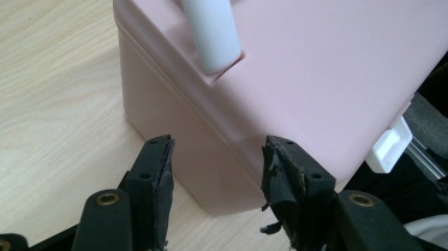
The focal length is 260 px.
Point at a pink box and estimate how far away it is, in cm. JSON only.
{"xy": [328, 73], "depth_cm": 13.0}
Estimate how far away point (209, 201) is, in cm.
21.5
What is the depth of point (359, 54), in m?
0.14
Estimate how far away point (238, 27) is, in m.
0.12
